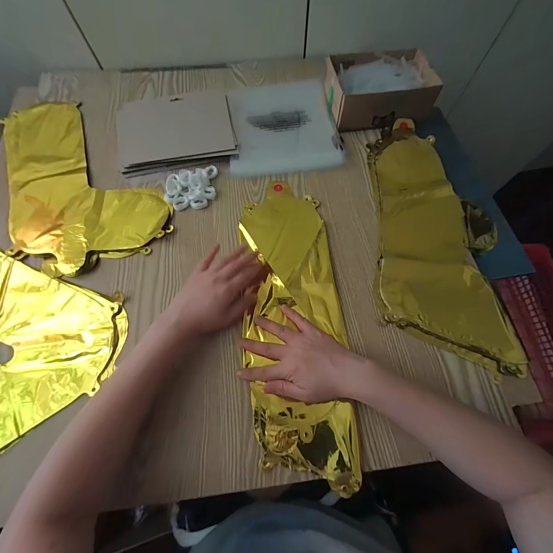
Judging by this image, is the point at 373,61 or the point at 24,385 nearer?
the point at 24,385

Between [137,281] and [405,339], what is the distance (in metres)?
0.40

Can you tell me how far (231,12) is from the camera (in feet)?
1.95

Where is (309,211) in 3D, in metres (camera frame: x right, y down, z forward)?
(0.055, -0.109, 0.449)

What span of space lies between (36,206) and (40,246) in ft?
0.29

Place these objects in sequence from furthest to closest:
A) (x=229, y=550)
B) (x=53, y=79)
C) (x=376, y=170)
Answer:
1. (x=53, y=79)
2. (x=376, y=170)
3. (x=229, y=550)

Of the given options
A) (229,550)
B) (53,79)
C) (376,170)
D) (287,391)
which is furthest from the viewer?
(53,79)

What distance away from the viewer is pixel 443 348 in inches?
14.34

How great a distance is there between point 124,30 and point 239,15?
0.25 meters

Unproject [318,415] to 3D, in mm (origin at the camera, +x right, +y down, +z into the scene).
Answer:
(52, 171, 327)

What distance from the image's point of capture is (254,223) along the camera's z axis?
44.1 centimetres

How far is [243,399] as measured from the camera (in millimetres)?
339

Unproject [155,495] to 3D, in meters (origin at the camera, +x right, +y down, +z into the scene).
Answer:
(-0.136, 0.245, 0.298)

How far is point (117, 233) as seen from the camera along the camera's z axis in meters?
0.43

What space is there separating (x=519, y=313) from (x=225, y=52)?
1.08 metres

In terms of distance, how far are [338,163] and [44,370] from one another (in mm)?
555

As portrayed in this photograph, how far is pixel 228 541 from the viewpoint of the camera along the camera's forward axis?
37.6cm

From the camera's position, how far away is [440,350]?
1.192 feet

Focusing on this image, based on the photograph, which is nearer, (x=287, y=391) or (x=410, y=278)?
(x=287, y=391)

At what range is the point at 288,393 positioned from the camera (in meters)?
0.33

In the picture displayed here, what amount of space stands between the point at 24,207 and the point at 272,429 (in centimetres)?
53.7

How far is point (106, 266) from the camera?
0.42 metres

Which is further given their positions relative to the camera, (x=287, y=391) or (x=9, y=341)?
(x=9, y=341)
